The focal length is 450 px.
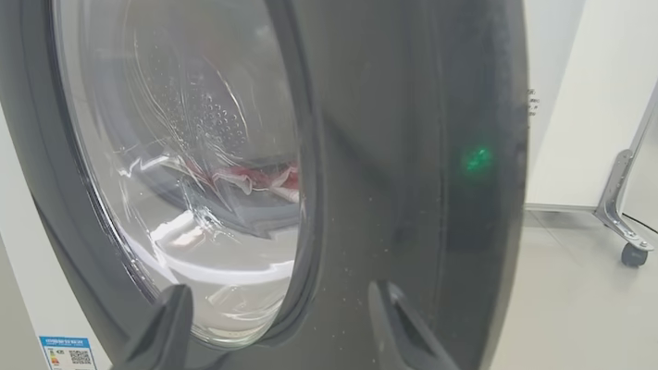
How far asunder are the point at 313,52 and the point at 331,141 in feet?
0.08

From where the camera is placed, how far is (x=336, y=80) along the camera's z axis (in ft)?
0.41

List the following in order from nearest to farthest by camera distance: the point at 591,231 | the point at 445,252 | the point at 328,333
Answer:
the point at 445,252 → the point at 328,333 → the point at 591,231

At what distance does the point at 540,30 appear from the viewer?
1.327 ft

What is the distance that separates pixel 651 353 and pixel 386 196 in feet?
2.94

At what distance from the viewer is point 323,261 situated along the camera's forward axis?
5.74 inches

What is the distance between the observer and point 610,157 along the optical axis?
1.18 m

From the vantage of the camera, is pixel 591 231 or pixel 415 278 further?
pixel 591 231

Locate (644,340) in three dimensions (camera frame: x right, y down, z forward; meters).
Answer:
(0.554, 0.274, 0.812)

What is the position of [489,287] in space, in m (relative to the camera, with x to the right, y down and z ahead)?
(0.041, 0.026, 0.117)

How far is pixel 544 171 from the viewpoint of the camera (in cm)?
116.5

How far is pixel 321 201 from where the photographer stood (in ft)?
0.46

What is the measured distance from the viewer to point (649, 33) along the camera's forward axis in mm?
1071

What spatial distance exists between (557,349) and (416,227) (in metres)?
0.78

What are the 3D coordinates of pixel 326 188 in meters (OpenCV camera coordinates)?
(-0.001, 0.001, 0.138)

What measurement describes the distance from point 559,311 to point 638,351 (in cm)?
13.3

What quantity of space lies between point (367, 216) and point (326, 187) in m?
0.02

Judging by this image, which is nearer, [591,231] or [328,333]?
[328,333]

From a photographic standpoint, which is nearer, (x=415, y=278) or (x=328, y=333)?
(x=415, y=278)

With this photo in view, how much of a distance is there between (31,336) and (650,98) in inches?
53.15

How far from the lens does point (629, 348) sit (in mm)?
787

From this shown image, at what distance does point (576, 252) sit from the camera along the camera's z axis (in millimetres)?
1073

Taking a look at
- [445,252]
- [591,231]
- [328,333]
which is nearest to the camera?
[445,252]
